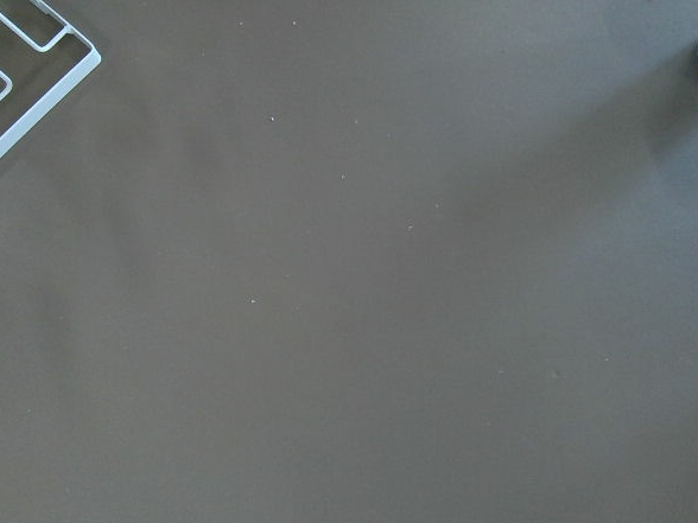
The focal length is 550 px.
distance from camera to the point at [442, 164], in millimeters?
404

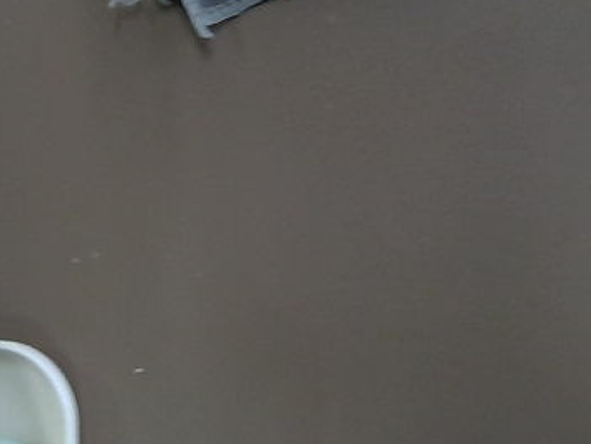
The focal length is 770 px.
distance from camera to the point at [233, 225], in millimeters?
305

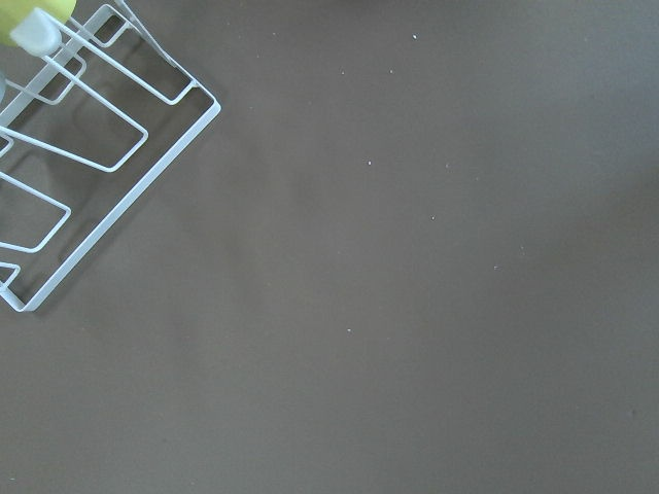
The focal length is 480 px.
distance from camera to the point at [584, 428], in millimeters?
353

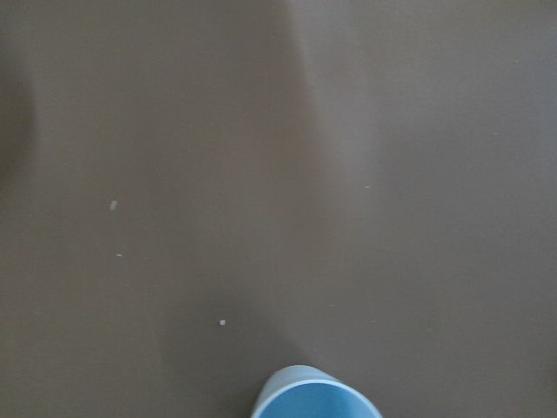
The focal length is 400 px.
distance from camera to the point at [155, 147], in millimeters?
301

